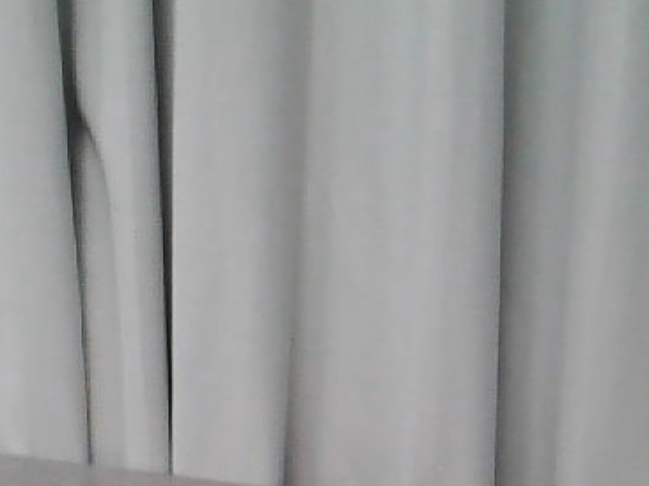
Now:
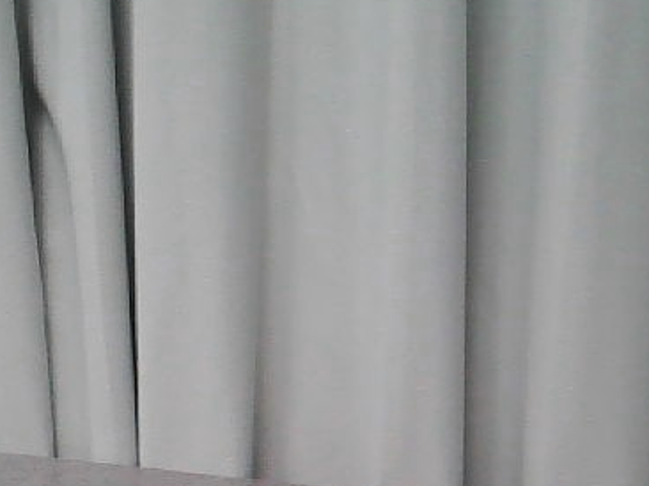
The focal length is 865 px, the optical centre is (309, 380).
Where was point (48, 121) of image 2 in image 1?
[89, 136]
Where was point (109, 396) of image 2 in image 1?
[143, 403]
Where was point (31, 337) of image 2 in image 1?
[68, 345]
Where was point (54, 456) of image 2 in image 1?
[88, 462]
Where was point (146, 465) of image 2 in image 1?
[178, 473]
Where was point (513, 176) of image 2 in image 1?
[548, 191]
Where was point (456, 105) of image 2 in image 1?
[493, 120]
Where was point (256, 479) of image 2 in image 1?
out of view
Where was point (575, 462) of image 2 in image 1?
[608, 477]
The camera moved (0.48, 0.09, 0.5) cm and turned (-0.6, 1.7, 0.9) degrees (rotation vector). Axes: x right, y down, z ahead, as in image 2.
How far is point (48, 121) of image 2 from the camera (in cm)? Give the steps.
Same point in image 1: (89, 136)
Lens distortion: small
Without the rotation = (89, 136) rotated by (0.6, -1.7, -0.9) degrees = (57, 128)
Disparity in x = 57 - 48 = 9 px, too small to triangulate
Depth: about 69.3 cm
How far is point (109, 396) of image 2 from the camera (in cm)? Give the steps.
Same point in image 1: (143, 403)
Lens distortion: small
Without the rotation = (143, 403) rotated by (0.6, -1.7, -0.9) degrees = (117, 397)
Disparity in x = 117 - 109 = 8 px, too small to triangulate
Depth: about 70.3 cm
